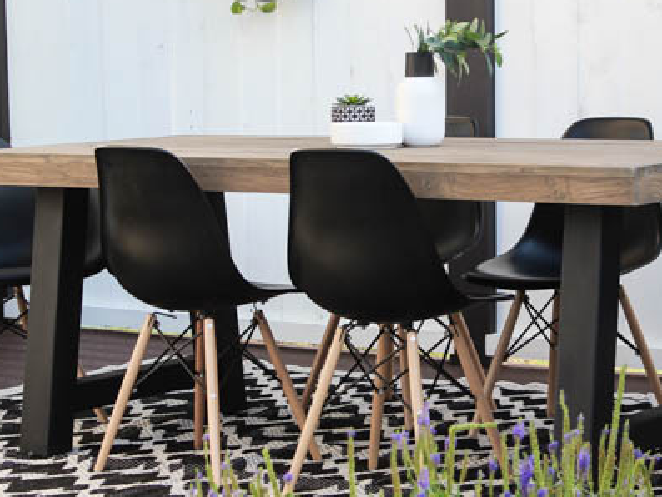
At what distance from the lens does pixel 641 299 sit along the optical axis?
4.98 meters

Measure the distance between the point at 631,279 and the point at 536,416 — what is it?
935 millimetres

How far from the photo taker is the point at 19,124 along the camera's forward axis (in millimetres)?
6420

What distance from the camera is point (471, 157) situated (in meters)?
3.37

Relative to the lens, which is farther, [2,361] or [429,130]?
[2,361]

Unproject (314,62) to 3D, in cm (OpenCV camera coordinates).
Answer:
(-6, -71, 563)

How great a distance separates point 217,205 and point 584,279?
163cm

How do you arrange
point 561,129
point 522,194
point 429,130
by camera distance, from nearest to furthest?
point 522,194 < point 429,130 < point 561,129

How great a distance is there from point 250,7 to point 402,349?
2415mm

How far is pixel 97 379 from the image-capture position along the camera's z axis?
4.18 metres

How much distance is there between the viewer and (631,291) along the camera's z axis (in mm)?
4984

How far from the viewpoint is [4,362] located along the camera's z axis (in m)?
5.48

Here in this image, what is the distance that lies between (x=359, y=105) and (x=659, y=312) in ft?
5.17

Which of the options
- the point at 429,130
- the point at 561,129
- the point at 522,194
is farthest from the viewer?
the point at 561,129

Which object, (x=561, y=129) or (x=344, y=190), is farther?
(x=561, y=129)

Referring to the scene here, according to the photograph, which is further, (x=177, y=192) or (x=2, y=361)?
(x=2, y=361)

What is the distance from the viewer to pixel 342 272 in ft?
11.1

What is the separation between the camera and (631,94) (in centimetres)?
493

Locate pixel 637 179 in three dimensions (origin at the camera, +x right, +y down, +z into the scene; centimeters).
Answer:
(62, -14, 292)

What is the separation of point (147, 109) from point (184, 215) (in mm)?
2596

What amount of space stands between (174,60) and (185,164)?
2372 millimetres

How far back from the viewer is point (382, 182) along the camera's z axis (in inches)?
127

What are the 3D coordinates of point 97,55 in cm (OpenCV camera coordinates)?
(-97, -80, 617)
